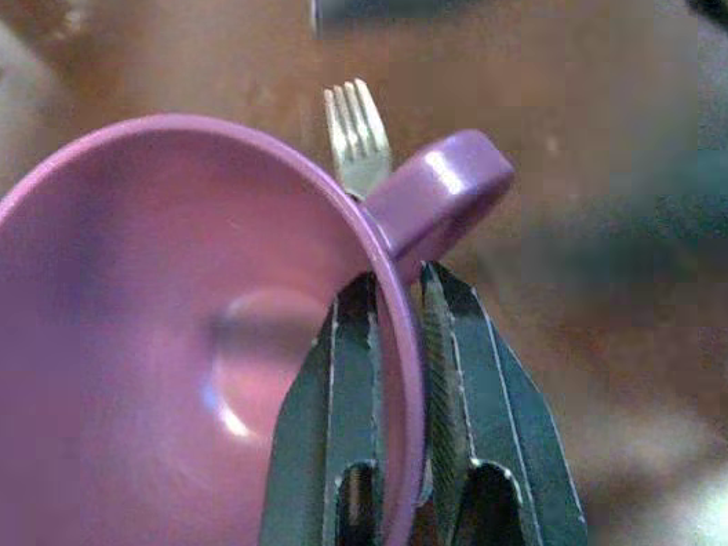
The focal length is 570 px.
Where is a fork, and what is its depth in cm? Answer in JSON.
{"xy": [356, 141], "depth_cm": 26.9}
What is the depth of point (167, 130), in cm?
9.9
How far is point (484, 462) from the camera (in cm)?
6.6
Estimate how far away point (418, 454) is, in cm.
8.1
